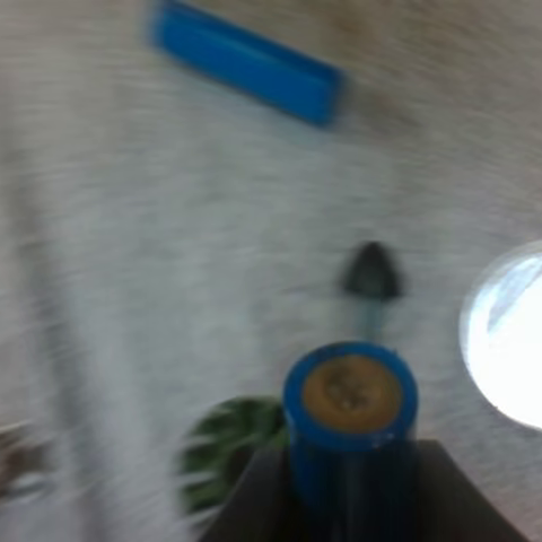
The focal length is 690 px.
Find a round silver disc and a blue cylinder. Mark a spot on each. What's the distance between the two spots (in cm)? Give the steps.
Round silver disc: pixel (540, 375), depth ~ 17.2 cm
Blue cylinder: pixel (349, 394), depth ~ 7.8 cm
Difference in the image plane ~ 5.2 cm
Depth difference = 17.2 - 7.8 = 9.4 cm
Total distance = sqrt(difference in the image plane**2 + depth difference**2) = sqrt(5.2**2 + 9.4**2) = 10.7 cm
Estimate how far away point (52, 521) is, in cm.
21.1
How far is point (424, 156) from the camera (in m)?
0.207
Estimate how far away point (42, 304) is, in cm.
22.3
